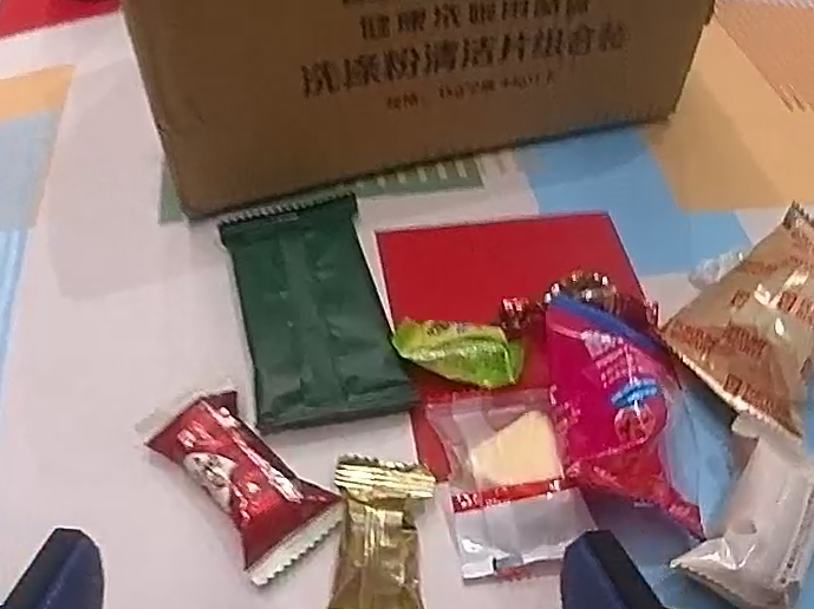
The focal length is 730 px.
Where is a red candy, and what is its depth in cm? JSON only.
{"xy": [239, 477], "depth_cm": 20.5}
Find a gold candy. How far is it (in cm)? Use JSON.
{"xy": [379, 550], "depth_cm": 20.0}
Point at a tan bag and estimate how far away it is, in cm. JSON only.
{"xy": [769, 314], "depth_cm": 20.9}
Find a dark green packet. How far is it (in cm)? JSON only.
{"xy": [316, 314], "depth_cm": 24.7}
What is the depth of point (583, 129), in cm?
29.6
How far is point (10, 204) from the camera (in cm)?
30.2
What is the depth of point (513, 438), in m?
0.21
